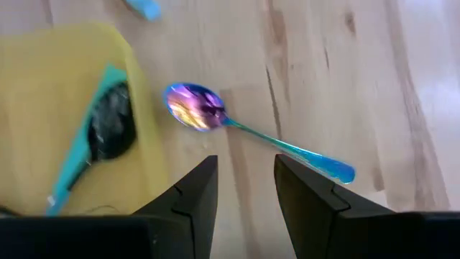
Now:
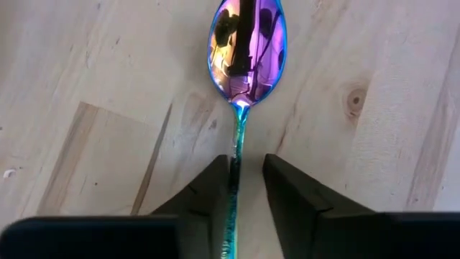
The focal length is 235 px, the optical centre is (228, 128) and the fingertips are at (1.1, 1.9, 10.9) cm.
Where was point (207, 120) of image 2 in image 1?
[287, 67]
